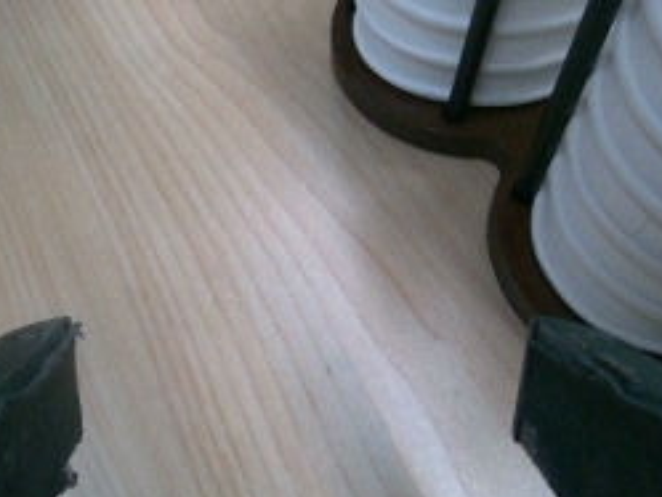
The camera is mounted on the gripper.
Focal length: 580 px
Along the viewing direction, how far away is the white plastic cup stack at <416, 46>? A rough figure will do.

Its depth is about 18 centimetres.

